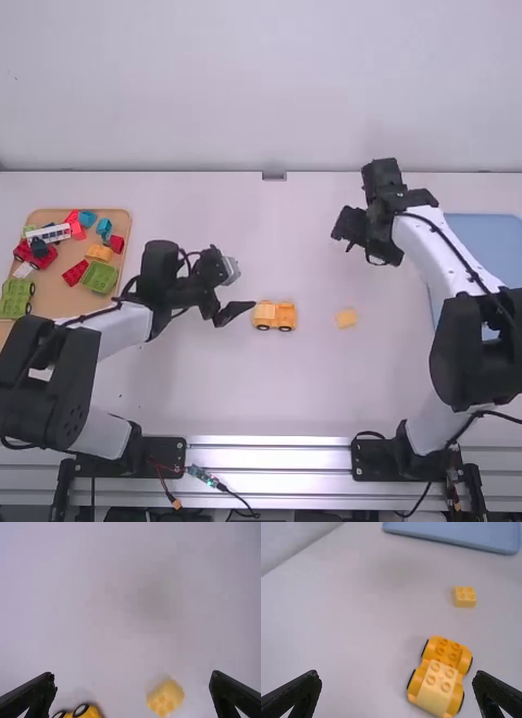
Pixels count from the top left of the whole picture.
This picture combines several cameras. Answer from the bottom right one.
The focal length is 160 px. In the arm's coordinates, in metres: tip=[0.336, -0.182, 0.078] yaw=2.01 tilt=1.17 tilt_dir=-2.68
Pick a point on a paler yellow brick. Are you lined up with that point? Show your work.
Paler yellow brick: at (436, 687)
Spot straight below the gripper: (402, 716)
Offset right in the image ≈ 0.037 m
Offset up in the image ≈ 0.020 m
Image right, in the arm's axes = (cos(yaw), sin(yaw)) = (cos(2.01), sin(2.01)) = (-0.425, 0.905)
Image up, in the arm's axes = (-sin(yaw), cos(yaw)) = (-0.905, -0.425)
Move = offset right × image right + offset up × image up = 0.037 × (-0.425, 0.905) + 0.020 × (-0.905, -0.425) = (-0.034, 0.025) m
Target = tip + move = (0.336, -0.182) + (-0.034, 0.025) = (0.302, -0.157) m
Length of the move = √((-0.034)² + 0.025²) = 0.042 m
Lined up (within 0.02 m)? 0.042 ≥ 0.02, so no
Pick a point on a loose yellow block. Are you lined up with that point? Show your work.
Loose yellow block: at (464, 596)
Spot straight below the gripper: (402, 716)
Offset right in the image ≈ 0.114 m
Offset up in the image ≈ 0.175 m
Image right, in the arm's axes = (cos(yaw), sin(yaw)) = (cos(2.01), sin(2.01)) = (-0.425, 0.905)
Image up, in the arm's axes = (-sin(yaw), cos(yaw)) = (-0.905, -0.425)
Move = offset right × image right + offset up × image up = 0.114 × (-0.425, 0.905) + 0.175 × (-0.905, -0.425) = (-0.207, 0.029) m
Target = tip + move = (0.336, -0.182) + (-0.207, 0.029) = (0.129, -0.153) m
Length of the move = √((-0.207)² + 0.029²) = 0.209 m
Lined up (within 0.02 m)? 0.209 ≥ 0.02, so no
